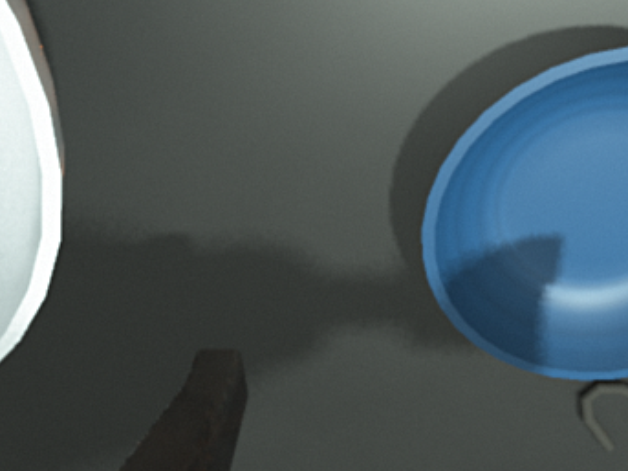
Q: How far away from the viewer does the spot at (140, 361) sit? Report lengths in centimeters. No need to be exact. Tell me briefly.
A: 22 cm from the camera.
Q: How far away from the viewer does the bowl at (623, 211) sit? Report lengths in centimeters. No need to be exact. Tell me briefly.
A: 17 cm from the camera.
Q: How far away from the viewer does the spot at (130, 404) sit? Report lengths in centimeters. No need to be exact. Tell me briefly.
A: 23 cm from the camera.
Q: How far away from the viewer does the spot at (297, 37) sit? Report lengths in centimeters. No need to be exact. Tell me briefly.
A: 16 cm from the camera.
